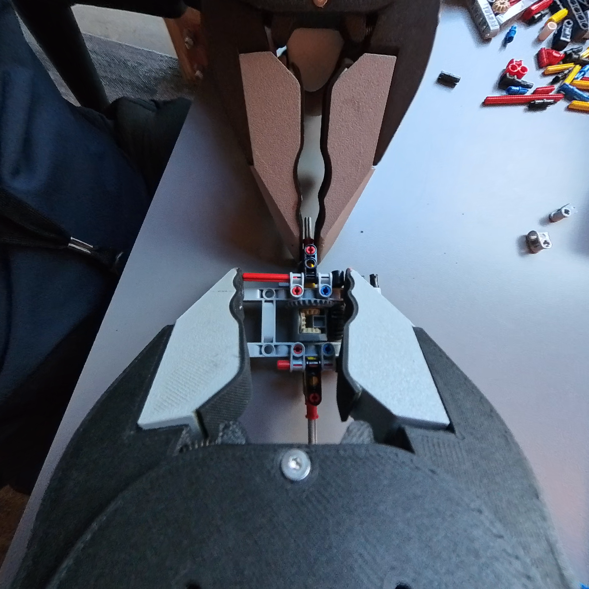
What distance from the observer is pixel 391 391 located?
0.069m

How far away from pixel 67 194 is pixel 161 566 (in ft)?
0.756

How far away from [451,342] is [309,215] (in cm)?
12.8

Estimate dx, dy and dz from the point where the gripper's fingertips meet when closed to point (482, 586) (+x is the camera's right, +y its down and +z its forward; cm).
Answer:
(2.8, 5.7, -11.6)

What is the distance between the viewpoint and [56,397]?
0.218 meters

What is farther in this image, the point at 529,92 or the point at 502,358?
the point at 529,92

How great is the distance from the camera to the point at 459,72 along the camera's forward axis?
201 millimetres

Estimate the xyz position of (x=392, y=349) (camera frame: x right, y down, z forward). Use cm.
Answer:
(3.3, 1.8, 8.2)

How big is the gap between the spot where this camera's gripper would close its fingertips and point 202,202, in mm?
83

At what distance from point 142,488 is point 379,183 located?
0.201 m

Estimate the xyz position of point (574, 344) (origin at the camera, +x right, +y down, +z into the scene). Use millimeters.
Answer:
(189, 34, 167)

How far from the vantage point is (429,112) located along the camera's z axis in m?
0.193

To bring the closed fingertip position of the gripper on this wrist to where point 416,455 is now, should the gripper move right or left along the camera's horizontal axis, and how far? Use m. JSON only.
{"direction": "right", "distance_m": 0.027}

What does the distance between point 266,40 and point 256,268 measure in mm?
109

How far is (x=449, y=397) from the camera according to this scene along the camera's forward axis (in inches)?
2.65

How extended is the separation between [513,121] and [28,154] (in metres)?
0.347

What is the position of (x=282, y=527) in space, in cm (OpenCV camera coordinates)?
(-0.2, 3.9, 4.2)

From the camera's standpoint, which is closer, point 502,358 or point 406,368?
point 406,368

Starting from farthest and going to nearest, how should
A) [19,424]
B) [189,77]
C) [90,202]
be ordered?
1. [189,77]
2. [19,424]
3. [90,202]

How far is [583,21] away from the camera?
0.204 m

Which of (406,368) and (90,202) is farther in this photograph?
(90,202)

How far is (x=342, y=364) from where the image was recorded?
0.077 meters

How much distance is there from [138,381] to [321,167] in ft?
0.569

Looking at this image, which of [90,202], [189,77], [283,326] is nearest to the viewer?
[283,326]

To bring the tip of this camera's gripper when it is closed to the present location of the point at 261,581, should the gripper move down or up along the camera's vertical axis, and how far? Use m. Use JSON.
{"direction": "down", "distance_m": 0.057}

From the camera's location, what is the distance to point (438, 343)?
0.535 feet

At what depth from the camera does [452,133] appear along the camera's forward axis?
0.191 m
